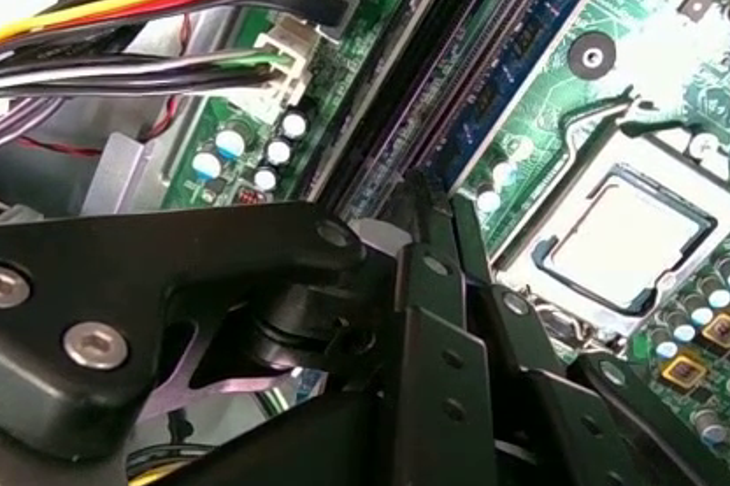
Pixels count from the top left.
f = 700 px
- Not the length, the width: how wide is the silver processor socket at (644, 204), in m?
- 0.062 m
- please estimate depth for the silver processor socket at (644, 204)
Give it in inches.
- 7.4 in
